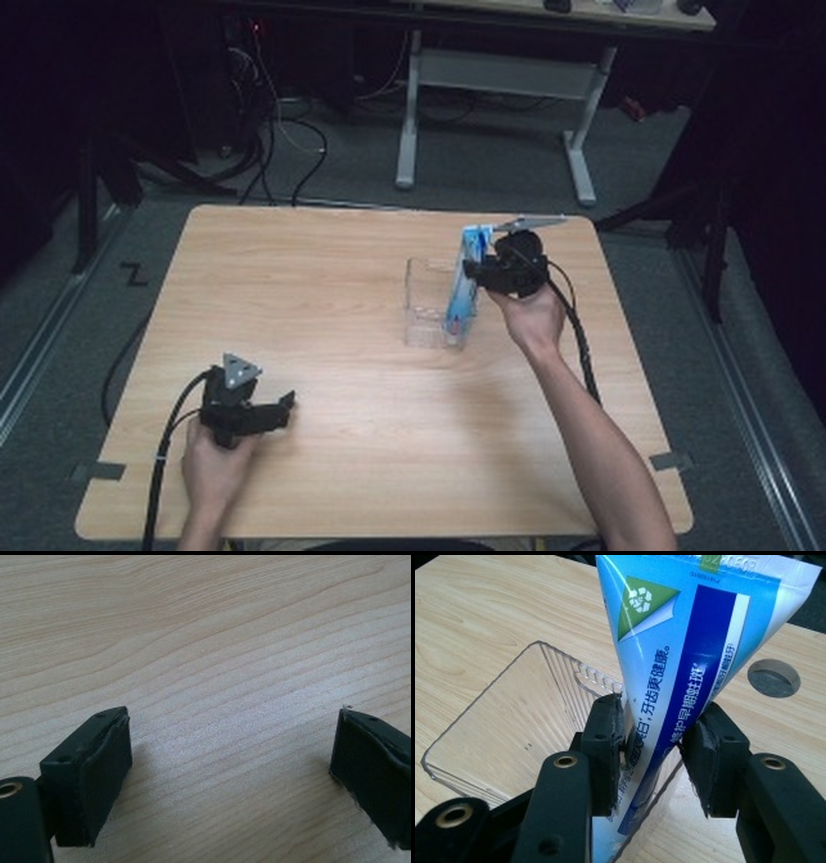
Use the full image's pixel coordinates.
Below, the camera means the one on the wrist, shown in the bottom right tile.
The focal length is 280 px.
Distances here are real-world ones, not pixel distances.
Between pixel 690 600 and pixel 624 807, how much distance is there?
0.066 metres

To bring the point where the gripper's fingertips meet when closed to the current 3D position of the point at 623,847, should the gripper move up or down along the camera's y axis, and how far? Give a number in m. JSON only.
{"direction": "down", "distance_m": 0.037}

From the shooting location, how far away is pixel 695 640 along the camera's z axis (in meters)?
0.068

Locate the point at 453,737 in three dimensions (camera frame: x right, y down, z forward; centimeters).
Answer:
(-8.9, 1.5, 15.0)

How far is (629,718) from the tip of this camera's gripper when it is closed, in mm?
31

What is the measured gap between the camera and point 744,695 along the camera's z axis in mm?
264

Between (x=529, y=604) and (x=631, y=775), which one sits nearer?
(x=631, y=775)

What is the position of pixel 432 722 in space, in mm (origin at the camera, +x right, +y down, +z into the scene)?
(-190, 14, 287)

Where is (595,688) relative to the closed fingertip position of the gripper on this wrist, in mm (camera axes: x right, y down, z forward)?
(-27, -21, 47)

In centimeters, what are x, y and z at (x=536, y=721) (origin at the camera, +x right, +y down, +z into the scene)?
(-5.9, 0.9, 19.8)

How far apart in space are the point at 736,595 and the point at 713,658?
0.015 meters

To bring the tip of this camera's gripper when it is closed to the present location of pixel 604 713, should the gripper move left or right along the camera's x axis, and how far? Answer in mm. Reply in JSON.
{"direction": "left", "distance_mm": 18}

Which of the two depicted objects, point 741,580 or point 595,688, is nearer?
point 741,580

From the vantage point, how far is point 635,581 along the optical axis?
6.8 cm

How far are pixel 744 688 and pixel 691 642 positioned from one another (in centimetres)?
22.6

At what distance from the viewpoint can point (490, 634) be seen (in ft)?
1.151

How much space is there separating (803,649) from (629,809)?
0.954ft

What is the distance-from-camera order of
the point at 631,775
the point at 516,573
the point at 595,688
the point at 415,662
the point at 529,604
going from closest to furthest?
the point at 631,775 < the point at 595,688 < the point at 415,662 < the point at 529,604 < the point at 516,573

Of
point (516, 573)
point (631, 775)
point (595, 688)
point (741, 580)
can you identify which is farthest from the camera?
point (516, 573)

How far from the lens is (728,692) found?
26.8 centimetres

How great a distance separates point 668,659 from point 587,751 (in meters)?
0.033

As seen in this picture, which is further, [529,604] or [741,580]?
[529,604]

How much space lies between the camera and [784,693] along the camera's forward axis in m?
0.262

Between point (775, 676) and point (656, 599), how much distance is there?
25.8cm

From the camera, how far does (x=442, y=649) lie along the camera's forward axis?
1.133 feet

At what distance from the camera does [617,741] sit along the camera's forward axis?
8.2 cm

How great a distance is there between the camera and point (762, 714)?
25.1 centimetres
